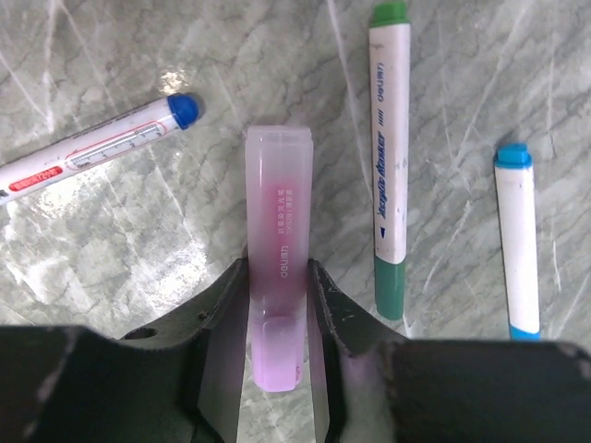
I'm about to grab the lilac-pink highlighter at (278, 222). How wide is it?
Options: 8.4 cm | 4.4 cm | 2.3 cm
2.3 cm
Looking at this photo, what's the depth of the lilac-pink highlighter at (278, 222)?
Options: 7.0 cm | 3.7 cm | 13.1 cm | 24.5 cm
13.1 cm
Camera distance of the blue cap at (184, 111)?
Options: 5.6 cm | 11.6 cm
11.6 cm
